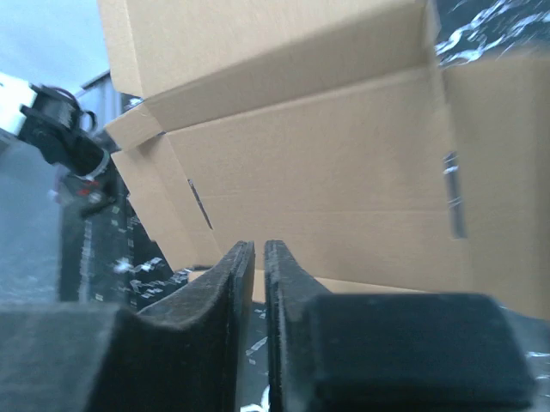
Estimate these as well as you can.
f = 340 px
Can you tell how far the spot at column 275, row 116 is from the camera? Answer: ~198 mm
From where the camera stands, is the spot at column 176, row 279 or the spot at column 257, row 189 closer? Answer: the spot at column 257, row 189
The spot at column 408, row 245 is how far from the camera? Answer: ~196 mm
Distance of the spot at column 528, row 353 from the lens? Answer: ~259 mm
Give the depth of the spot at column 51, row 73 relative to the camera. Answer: ~733 mm
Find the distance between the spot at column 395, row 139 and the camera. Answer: ~167 mm
